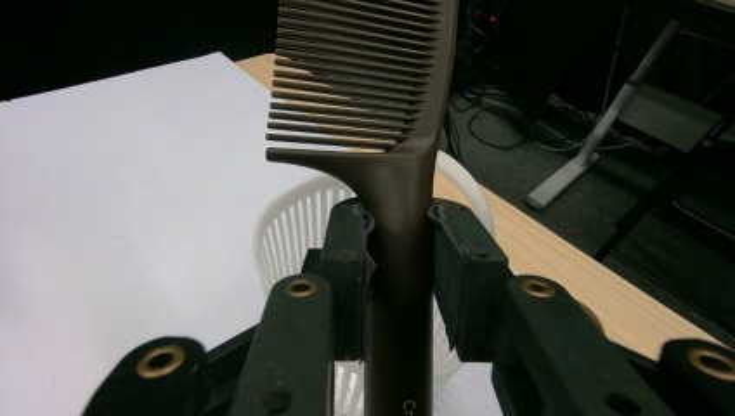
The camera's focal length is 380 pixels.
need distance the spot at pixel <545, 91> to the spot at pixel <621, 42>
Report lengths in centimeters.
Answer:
approximately 29.8 cm
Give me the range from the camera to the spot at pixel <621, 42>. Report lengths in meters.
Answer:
approximately 1.358 m
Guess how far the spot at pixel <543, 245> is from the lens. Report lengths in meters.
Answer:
approximately 0.376 m
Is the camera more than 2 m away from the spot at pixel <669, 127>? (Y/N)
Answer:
N
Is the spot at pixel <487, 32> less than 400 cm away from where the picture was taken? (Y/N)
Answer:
Y
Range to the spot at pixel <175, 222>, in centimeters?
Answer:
approximately 31.9 cm
